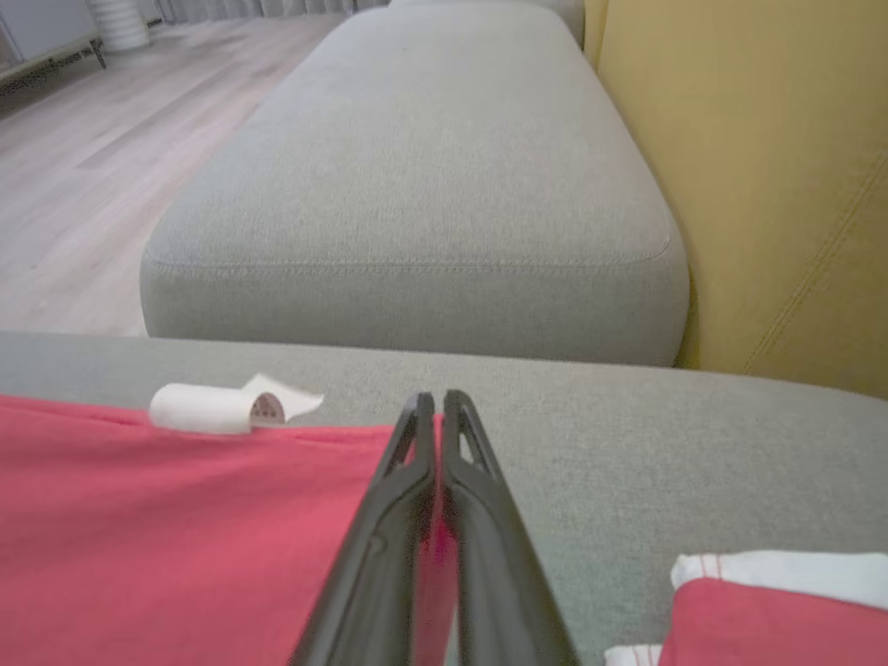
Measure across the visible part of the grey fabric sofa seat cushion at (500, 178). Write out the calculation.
Actual size ≈ 49.4 cm
Endpoints: (209, 162), (658, 188)
Size in the image = √((658 - 209)² + (188 - 162)²) = 450 px
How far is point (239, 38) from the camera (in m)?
2.48
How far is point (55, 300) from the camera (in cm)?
95.4
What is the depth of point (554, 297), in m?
0.40
